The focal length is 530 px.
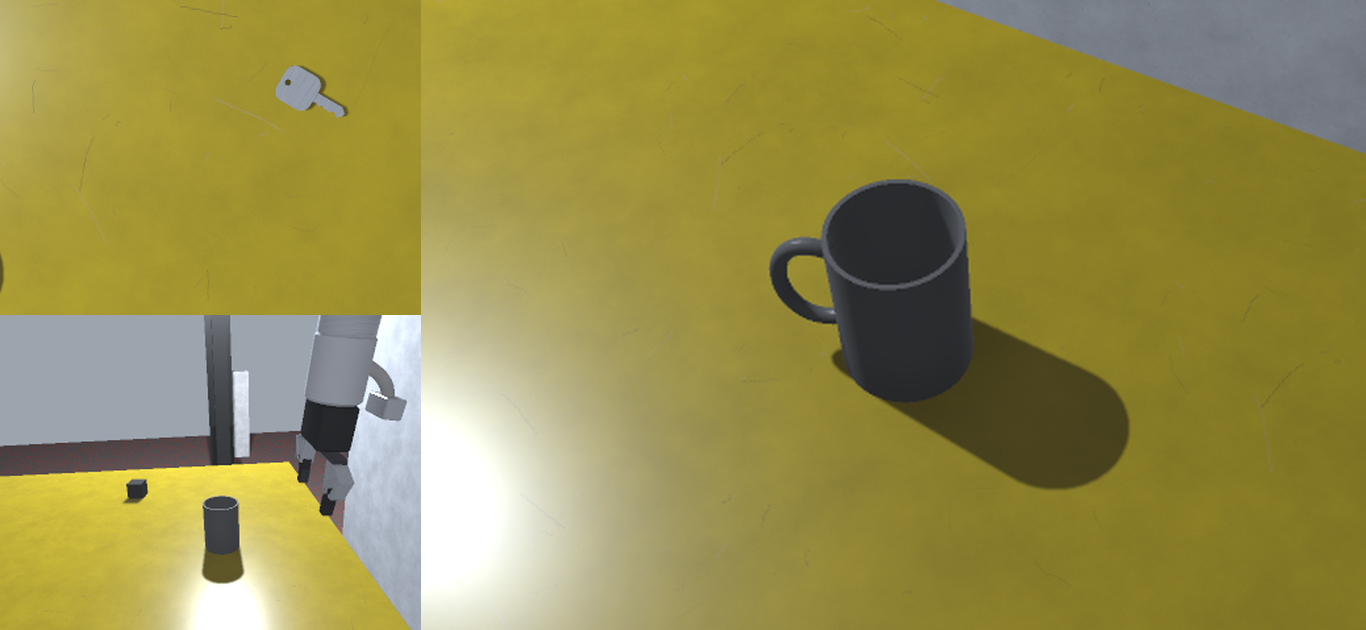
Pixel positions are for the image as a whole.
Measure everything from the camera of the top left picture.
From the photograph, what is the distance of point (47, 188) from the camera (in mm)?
367

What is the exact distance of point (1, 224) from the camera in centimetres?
37.7

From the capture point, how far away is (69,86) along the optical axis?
0.349m

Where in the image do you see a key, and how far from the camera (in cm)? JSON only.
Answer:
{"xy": [304, 91], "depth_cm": 32.8}

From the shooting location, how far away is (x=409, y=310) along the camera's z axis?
0.354 meters

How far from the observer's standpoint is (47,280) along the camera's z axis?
1.255ft

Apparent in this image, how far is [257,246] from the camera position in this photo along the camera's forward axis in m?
0.358
